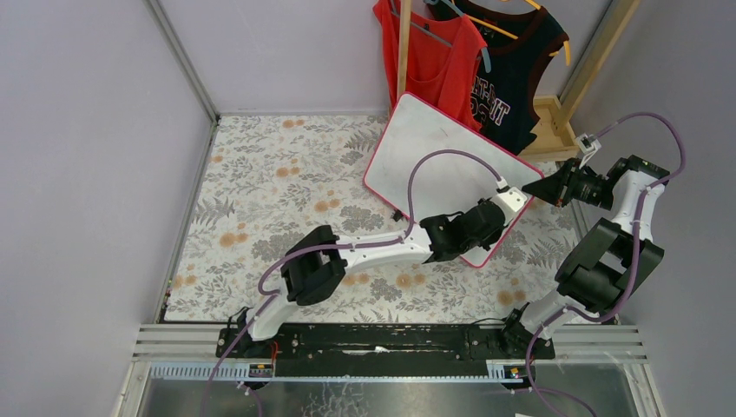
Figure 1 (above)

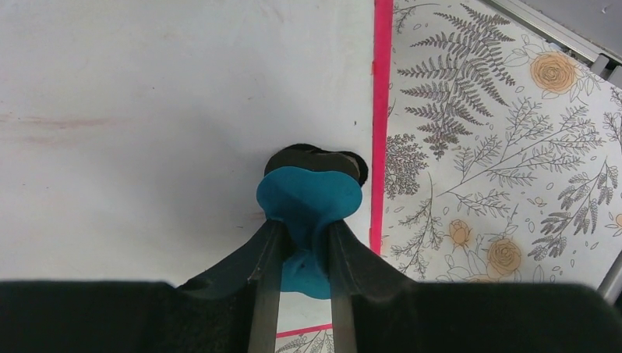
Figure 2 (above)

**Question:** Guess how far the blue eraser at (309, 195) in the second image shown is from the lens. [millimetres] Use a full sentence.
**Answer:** The range from the camera to the blue eraser at (309, 195) in the second image shown is 124 mm.

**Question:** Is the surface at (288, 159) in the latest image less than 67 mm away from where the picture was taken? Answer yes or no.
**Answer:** no

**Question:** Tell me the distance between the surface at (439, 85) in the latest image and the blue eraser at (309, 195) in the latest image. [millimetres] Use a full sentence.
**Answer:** The surface at (439, 85) in the latest image and the blue eraser at (309, 195) in the latest image are 230 mm apart.

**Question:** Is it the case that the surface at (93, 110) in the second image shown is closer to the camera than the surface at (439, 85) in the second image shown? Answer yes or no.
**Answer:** yes

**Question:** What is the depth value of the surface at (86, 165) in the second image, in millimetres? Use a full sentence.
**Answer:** The image puts the surface at (86, 165) in the second image at a depth of 131 mm.

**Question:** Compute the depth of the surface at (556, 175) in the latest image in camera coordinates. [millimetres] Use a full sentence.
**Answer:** From the lens, the surface at (556, 175) in the latest image is about 280 mm away.

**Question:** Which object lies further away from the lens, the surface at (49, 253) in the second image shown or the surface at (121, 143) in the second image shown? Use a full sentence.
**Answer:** Of the pair the surface at (49, 253) in the second image shown and the surface at (121, 143) in the second image shown, the one farther out is the surface at (49, 253) in the second image shown.

